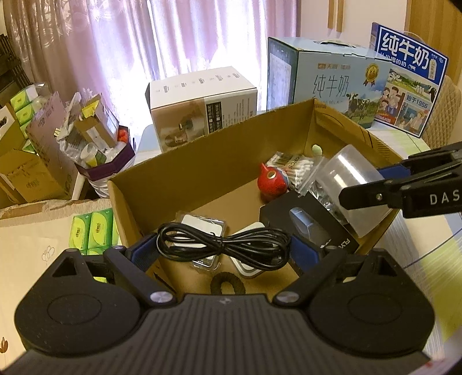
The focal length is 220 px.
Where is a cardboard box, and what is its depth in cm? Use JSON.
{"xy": [190, 106], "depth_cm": 31.4}
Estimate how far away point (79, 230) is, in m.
0.51
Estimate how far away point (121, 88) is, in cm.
113.3
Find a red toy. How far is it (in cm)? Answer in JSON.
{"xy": [273, 181], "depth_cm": 28.5}
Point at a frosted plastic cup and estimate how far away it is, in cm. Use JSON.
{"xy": [348, 168], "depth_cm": 16.2}
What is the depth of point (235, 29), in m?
1.00
